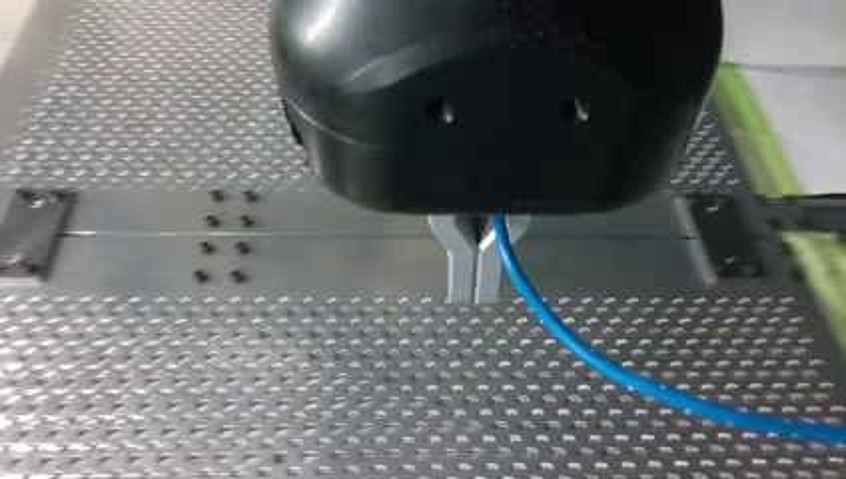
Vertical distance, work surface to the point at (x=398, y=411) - 0.000 metres
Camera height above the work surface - 0.440 metres
